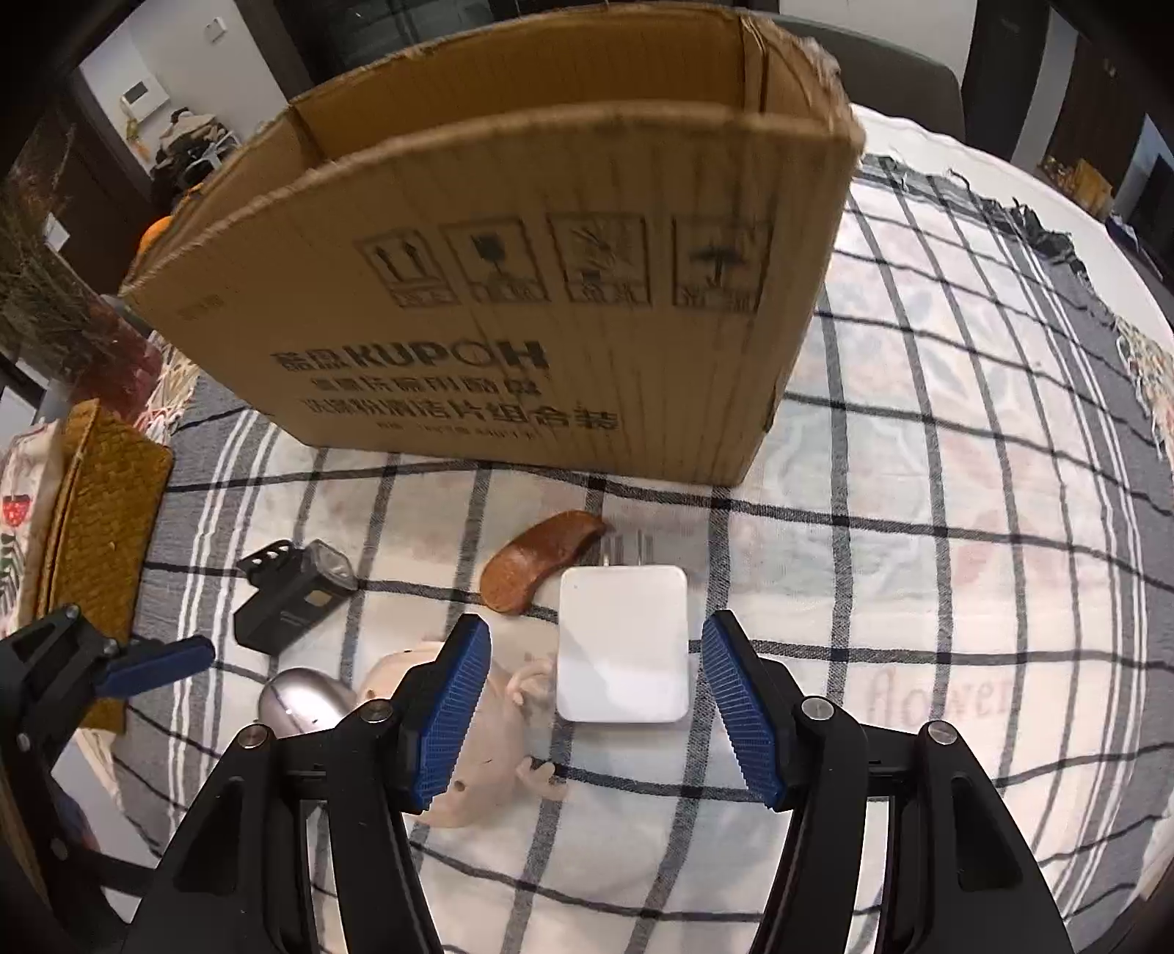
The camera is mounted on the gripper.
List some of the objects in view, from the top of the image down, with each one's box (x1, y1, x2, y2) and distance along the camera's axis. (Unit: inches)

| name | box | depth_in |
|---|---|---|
| brown cardboard box | [123, 4, 863, 484] | 2.8 |
| white power adapter | [556, 538, 689, 723] | 5.7 |
| black bicycle light | [233, 539, 357, 656] | 6.5 |
| pink pig toy | [357, 641, 565, 828] | 5.0 |
| silver computer mouse | [258, 668, 356, 738] | 5.7 |

